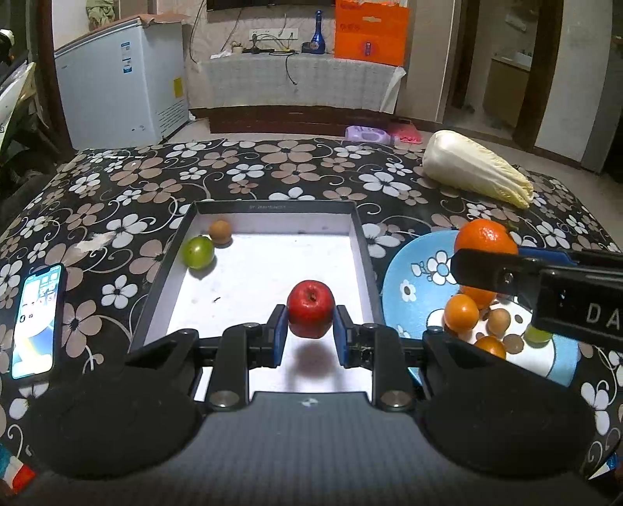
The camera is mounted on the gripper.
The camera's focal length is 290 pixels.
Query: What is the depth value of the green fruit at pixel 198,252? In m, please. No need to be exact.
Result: About 0.26 metres from the camera.
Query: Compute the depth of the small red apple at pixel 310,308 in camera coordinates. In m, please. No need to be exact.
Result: About 0.15 metres from the camera.
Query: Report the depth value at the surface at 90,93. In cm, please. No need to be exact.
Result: The depth is 128 centimetres.
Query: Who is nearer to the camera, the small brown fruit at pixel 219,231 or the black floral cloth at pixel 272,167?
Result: The small brown fruit, I think.
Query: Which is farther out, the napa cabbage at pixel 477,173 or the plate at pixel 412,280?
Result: The napa cabbage is the farther one.
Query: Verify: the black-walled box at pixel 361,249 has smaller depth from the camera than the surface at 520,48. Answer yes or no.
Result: yes
